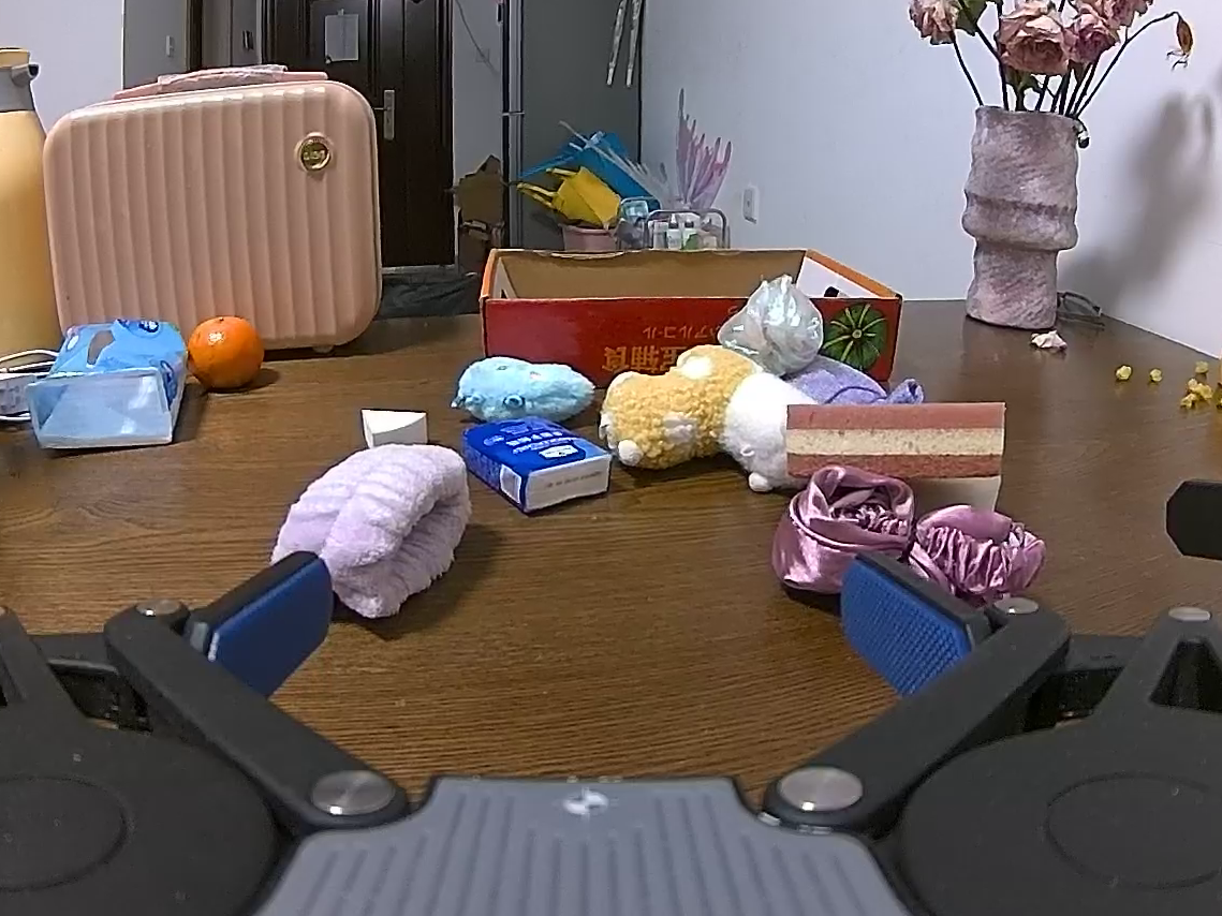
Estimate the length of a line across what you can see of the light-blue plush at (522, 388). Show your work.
True span ≈ 8.9 cm
Opposite edges: (458, 388), (594, 390)
Span in pixels = √((594 − 458)² + (390 − 388)²) = 136 px
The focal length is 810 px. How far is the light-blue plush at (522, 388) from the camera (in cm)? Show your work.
Distance from the camera = focal length × true span ÷ span in pixels = 810 × 8.9 ÷ 136 = 53.0 cm
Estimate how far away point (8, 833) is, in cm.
4.2
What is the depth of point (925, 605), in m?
0.112
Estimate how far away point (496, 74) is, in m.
4.749
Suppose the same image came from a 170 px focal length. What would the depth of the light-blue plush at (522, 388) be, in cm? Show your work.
Distance from the camera = focal length × true span ÷ span in pixels = 170 × 8.9 ÷ 136 = 11.1 cm
